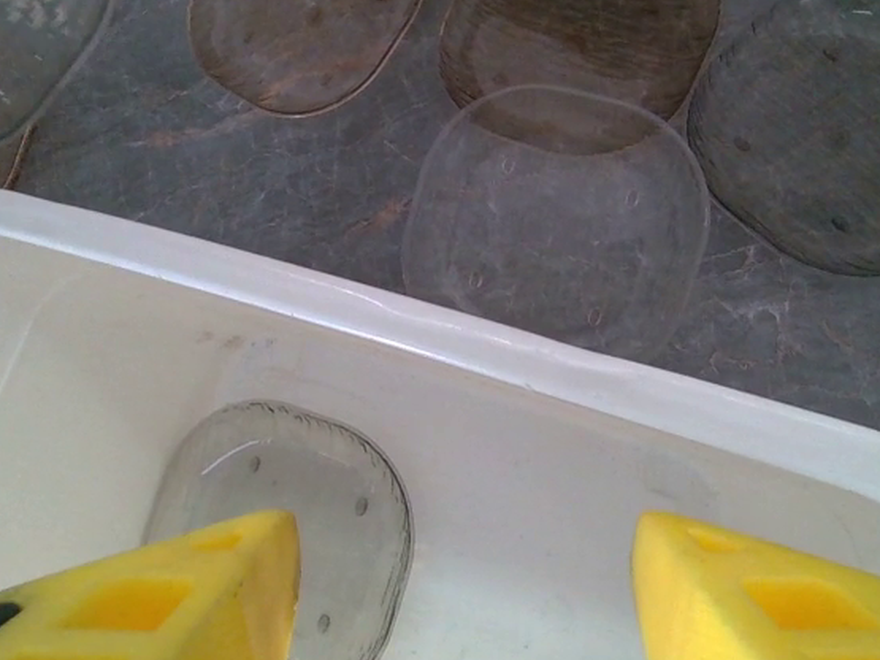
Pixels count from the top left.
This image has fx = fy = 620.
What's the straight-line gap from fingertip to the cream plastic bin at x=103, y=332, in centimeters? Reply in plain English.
23.6 centimeters.
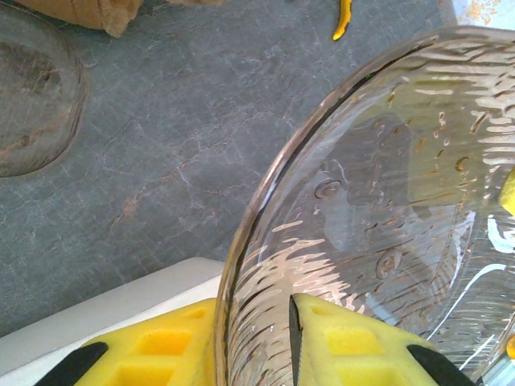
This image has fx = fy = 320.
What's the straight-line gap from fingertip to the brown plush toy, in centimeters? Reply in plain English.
28.2 centimeters.
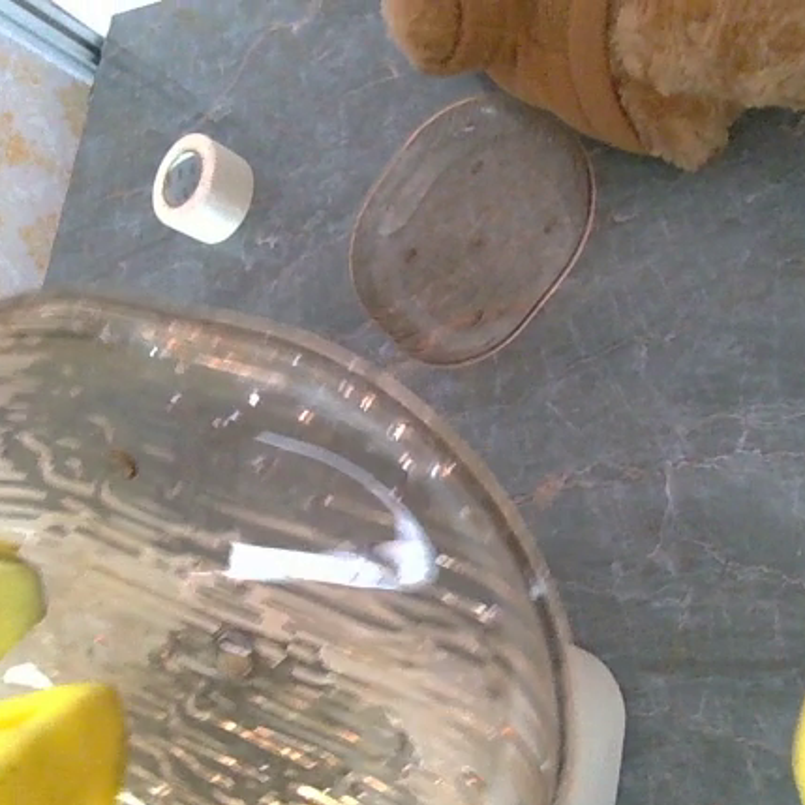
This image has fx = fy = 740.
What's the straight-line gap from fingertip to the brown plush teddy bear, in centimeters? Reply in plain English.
27.0 centimeters.
